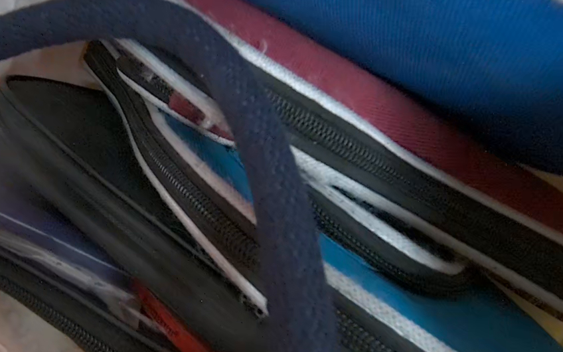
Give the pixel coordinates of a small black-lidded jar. Not visible.
